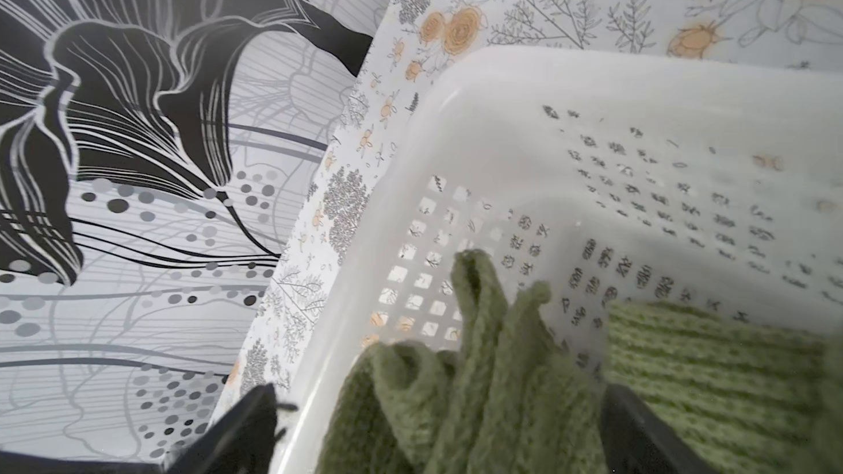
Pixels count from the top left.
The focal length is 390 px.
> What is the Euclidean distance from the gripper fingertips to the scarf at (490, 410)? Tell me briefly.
The scarf at (490, 410) lies roughly 1.6 inches from the fingertips.
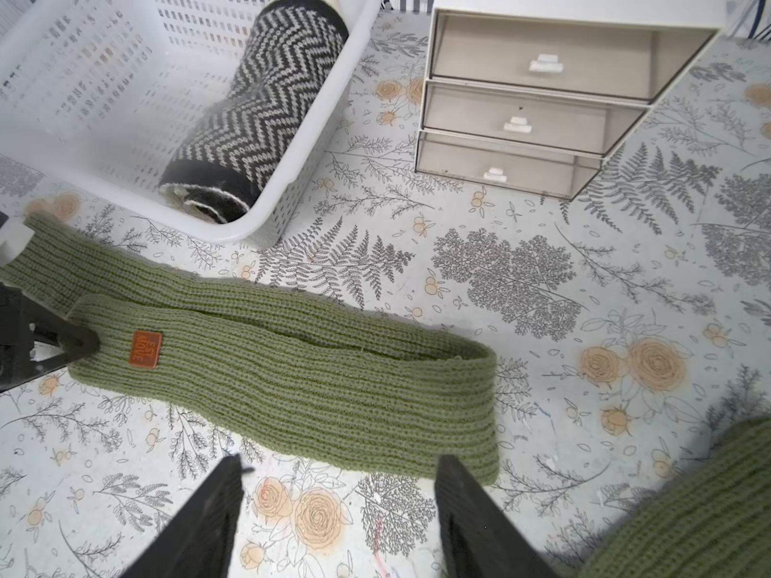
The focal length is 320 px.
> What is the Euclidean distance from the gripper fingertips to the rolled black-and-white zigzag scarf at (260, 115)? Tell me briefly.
The rolled black-and-white zigzag scarf at (260, 115) lies roughly 9.7 inches from the fingertips.
